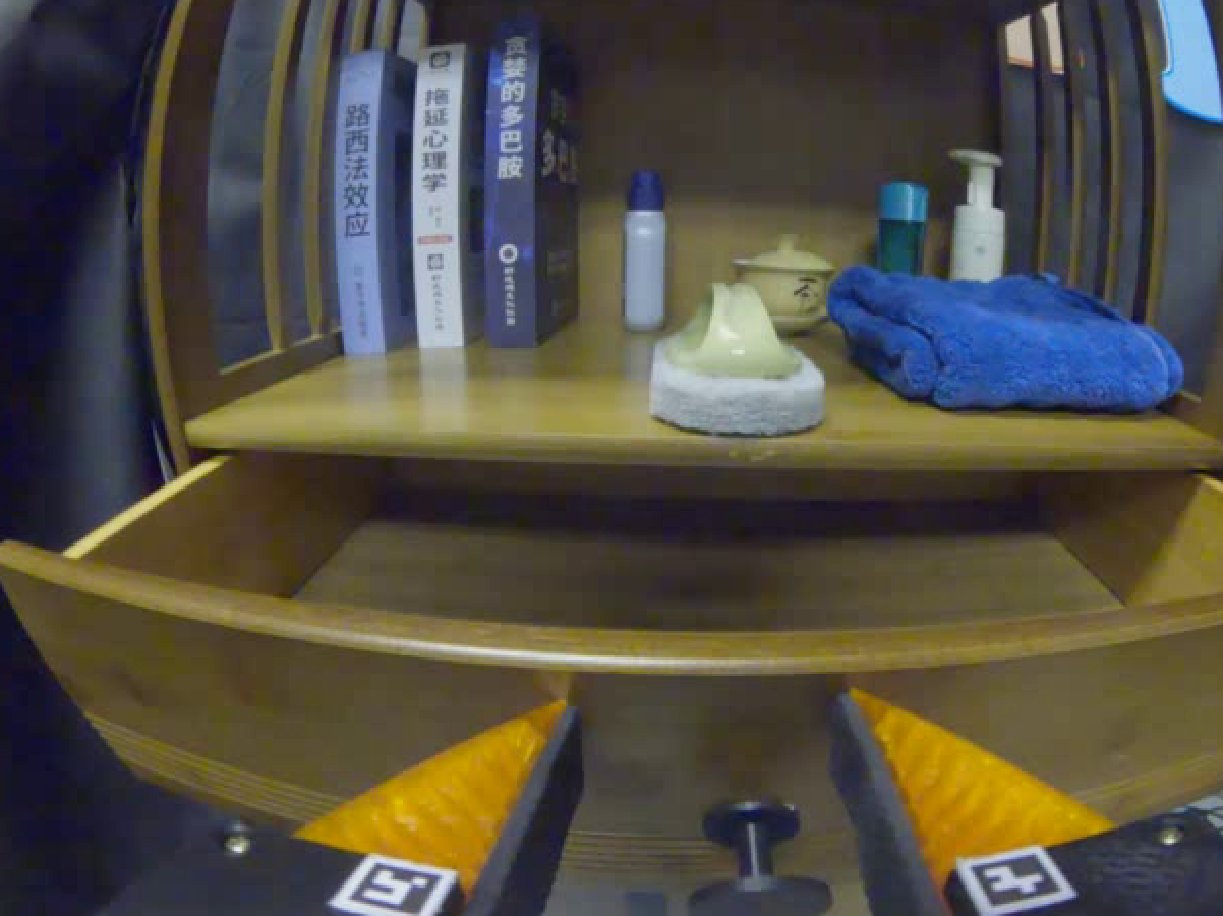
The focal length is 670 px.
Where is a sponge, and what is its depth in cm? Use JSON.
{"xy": [739, 397], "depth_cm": 25.7}
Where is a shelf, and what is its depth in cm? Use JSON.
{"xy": [534, 416], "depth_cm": 28.5}
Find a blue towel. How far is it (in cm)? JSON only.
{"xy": [1006, 338], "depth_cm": 29.9}
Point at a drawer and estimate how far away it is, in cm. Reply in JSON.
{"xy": [696, 654], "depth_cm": 13.2}
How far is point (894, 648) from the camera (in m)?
0.134
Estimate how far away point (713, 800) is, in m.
0.142
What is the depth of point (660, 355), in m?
0.302
